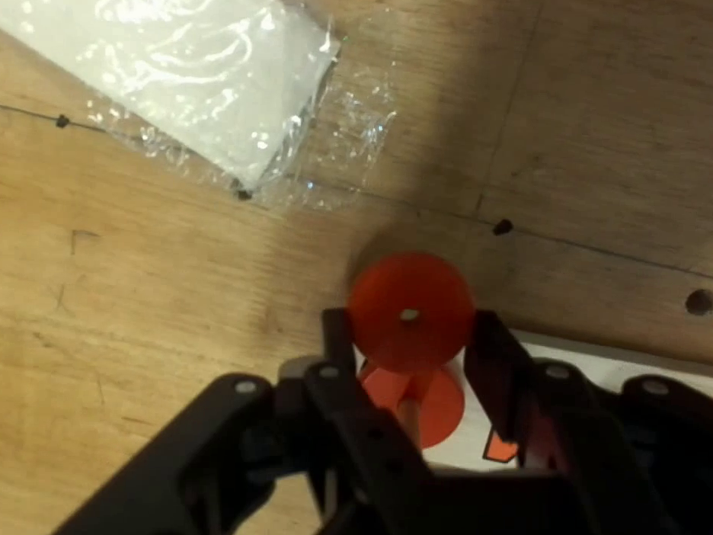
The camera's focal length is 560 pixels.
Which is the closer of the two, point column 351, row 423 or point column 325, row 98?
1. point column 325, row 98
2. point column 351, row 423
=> 2. point column 351, row 423
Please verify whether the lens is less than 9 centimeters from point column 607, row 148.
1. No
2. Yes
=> 1. No
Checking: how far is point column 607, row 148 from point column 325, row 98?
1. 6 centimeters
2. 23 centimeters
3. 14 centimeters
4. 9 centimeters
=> 4. 9 centimeters
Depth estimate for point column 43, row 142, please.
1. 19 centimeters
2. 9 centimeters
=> 1. 19 centimeters
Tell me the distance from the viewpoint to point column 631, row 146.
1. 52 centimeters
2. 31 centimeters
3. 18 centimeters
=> 3. 18 centimeters
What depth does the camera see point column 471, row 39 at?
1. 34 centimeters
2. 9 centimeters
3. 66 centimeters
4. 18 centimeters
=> 4. 18 centimeters
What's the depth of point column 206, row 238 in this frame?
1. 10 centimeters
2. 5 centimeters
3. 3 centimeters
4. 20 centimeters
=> 4. 20 centimeters
